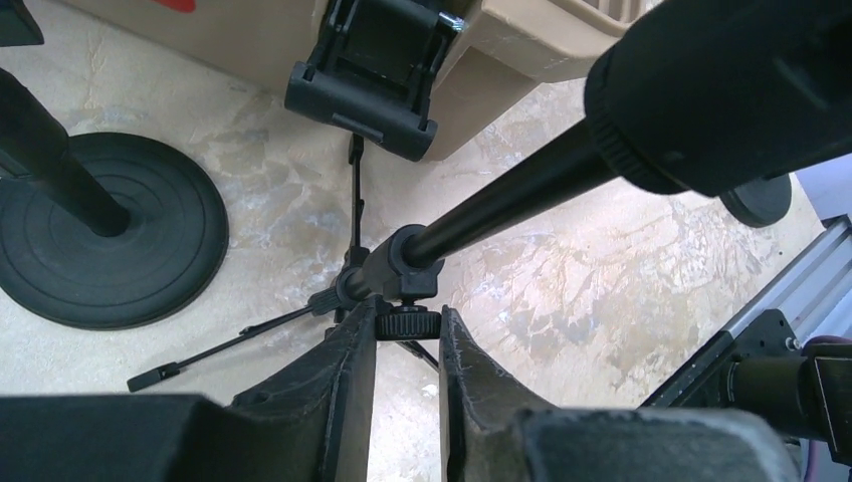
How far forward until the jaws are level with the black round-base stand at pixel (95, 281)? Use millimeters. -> 51 mm.
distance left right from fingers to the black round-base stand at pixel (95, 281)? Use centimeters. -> Left 16.4 cm.
